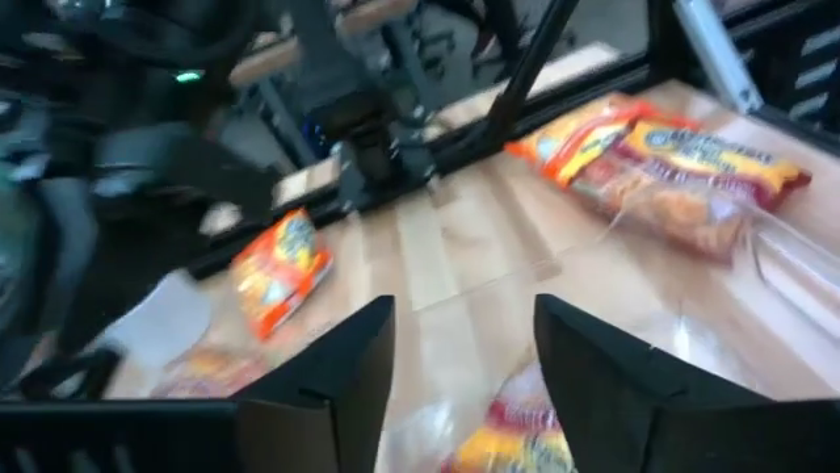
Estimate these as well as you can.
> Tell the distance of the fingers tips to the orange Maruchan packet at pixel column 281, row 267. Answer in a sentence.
Measured from the fingertips, the orange Maruchan packet at pixel column 281, row 267 is 380 mm away.
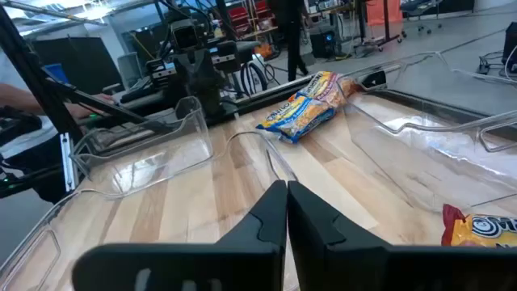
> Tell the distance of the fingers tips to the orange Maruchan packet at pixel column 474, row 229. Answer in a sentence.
Measured from the fingertips, the orange Maruchan packet at pixel column 474, row 229 is 203 mm away.
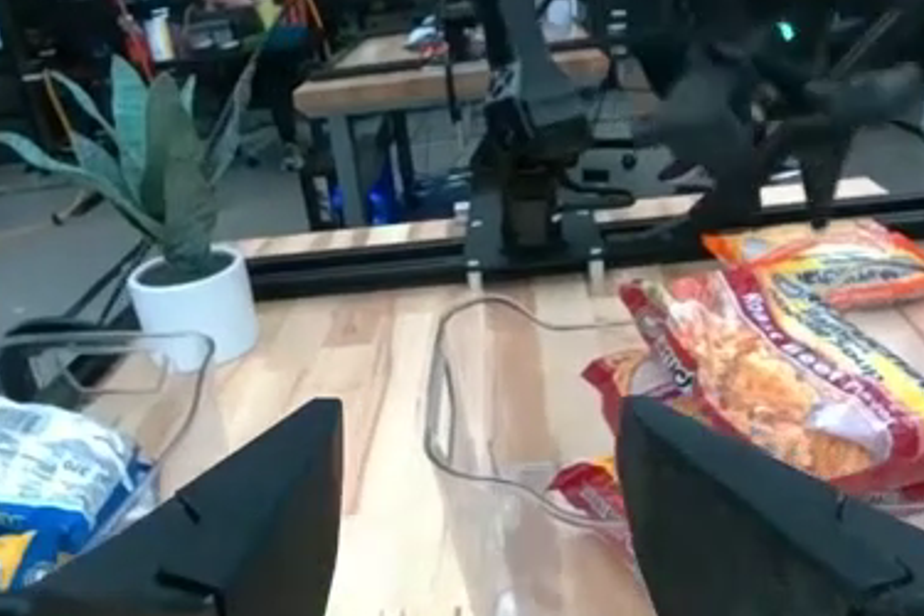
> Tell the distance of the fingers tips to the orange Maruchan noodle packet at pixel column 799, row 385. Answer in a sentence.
Measured from the fingertips, the orange Maruchan noodle packet at pixel column 799, row 385 is 278 mm away.
